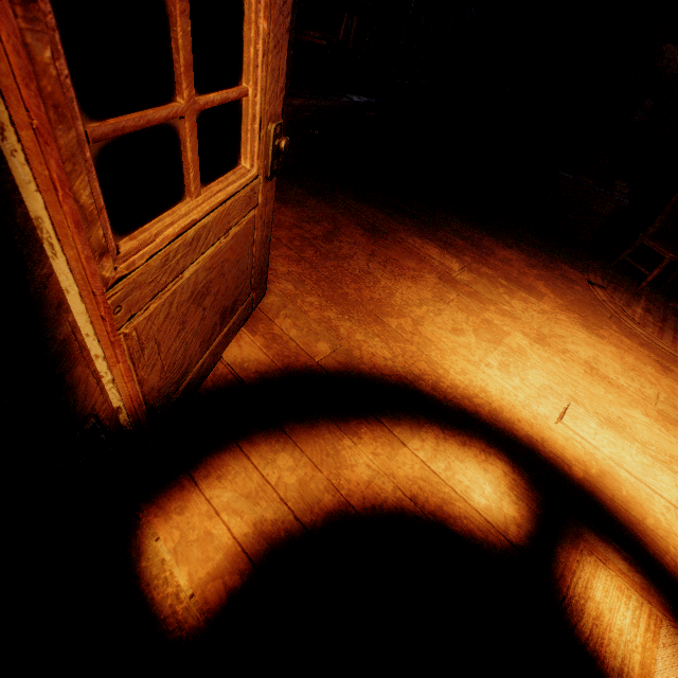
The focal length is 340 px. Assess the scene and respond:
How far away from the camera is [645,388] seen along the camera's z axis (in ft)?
9.43

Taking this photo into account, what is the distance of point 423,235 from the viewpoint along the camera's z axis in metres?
3.98

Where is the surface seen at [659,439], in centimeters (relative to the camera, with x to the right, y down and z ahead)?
(235, 73, 248)

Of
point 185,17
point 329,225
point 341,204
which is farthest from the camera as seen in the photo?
point 341,204

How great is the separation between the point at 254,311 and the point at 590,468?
2.45 metres

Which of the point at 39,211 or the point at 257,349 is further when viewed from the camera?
the point at 257,349

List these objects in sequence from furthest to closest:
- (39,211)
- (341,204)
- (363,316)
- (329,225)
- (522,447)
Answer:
(341,204)
(329,225)
(363,316)
(522,447)
(39,211)

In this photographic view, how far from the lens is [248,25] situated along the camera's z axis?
127 centimetres

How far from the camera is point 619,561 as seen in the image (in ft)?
5.72

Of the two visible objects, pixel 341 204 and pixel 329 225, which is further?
pixel 341 204

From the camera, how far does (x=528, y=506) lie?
1.87 metres

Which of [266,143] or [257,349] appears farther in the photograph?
[257,349]

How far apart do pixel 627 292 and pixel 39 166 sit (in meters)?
5.32

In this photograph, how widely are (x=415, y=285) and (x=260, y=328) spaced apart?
1.58m

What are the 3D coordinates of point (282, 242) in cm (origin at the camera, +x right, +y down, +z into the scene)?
(-54, -92, 320)

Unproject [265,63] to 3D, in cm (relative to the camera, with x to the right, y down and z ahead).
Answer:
(-31, -118, 145)

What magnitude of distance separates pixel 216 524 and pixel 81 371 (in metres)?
0.90

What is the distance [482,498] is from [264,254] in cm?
197

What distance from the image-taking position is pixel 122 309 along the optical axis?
1070mm

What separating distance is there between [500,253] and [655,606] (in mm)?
3430

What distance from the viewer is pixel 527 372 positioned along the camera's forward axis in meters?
2.67

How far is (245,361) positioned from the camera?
2.12 meters

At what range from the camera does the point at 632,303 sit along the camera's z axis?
3916 millimetres
